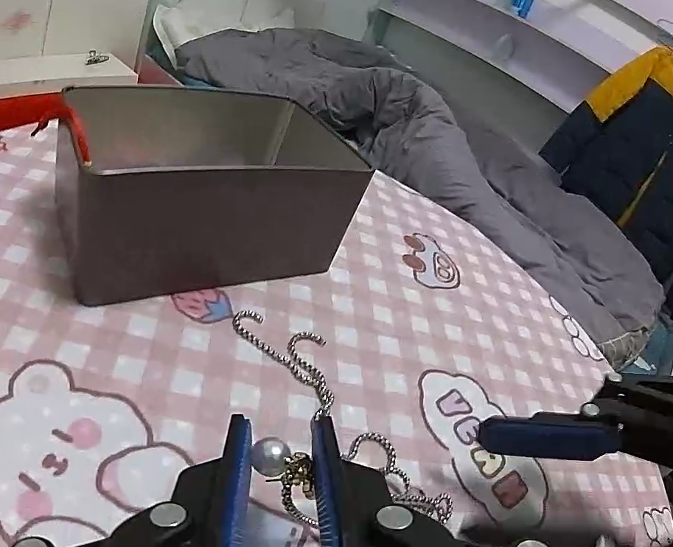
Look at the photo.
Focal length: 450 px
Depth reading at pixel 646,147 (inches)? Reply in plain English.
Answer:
In camera coordinates, pixel 646,147 has a depth of 47.7 inches.
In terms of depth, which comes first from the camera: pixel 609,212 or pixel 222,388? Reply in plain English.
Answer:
Between pixel 222,388 and pixel 609,212, the nearer to the camera turns out to be pixel 222,388.
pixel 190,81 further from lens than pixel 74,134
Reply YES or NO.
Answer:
YES
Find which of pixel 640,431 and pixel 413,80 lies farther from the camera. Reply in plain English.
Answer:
In this photo, of pixel 640,431 and pixel 413,80, the more distant one is pixel 413,80.
